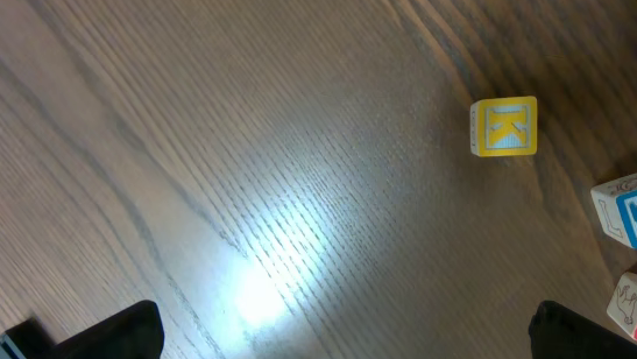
Prompt: From where this photo was taken, how far away is the point at <398, 85>? Give it in cm. Answer in a sentence.
Response: The camera is separated from the point at <398, 85> by 23.5 centimeters.

Prompt: Is the point at <213, 19> at less than 10 centimeters from the camera?
Response: nope

Prompt: Looking at this photo, what's the depth of the point at <362, 69>? Give it in cm. Answer in a sentence.
Response: The scene depth at the point at <362, 69> is 23.9 centimeters.

Prompt: How far from the camera would you say the point at <220, 77> is? Give it in cm. Answer in a sentence.
Response: The point at <220, 77> has a depth from the camera of 26.5 centimeters.

Prompt: I need to know: is the point at <621, 296> over 9 centimeters from the camera?
Response: yep

Prompt: Estimate depth: the point at <403, 122>. Give it in cm. Answer in a sentence.
Response: The depth of the point at <403, 122> is 23.7 centimeters.

